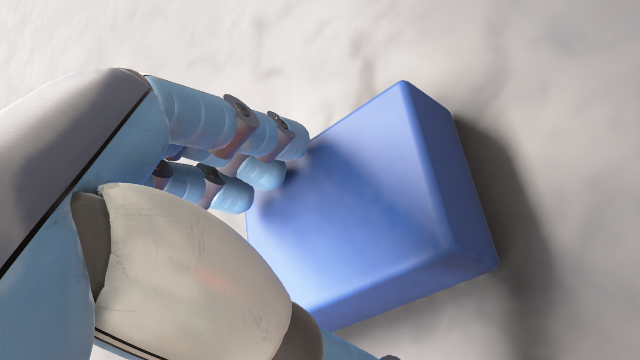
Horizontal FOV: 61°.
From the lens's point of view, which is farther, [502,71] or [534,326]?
[502,71]

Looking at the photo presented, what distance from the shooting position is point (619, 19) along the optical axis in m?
0.160

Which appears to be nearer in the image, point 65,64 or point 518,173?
point 518,173

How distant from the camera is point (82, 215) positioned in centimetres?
7.7

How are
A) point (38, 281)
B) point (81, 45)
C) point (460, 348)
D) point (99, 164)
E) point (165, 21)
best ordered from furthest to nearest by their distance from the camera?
point (81, 45) > point (165, 21) > point (460, 348) > point (99, 164) > point (38, 281)

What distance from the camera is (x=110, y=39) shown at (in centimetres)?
44.3

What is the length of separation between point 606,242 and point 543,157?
0.102 feet

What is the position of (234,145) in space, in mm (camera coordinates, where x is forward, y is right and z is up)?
(152, -24, 10)

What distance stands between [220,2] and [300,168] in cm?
18.2

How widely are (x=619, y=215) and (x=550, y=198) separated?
0.063ft

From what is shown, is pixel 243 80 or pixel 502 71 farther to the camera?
pixel 243 80

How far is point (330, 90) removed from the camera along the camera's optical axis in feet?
0.786

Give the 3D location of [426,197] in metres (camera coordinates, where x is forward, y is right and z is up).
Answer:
(0.153, 0.030, -0.005)

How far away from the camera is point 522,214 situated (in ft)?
0.537

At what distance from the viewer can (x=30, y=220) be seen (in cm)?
6.7

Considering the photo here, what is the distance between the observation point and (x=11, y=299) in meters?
0.060

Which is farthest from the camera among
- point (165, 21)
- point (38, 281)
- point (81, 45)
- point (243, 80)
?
point (81, 45)

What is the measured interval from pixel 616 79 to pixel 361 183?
79 millimetres

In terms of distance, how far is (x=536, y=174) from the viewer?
16.4 centimetres

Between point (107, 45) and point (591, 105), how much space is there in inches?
15.33

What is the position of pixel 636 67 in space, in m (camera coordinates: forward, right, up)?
(0.153, 0.088, 0.031)

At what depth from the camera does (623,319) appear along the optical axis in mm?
138
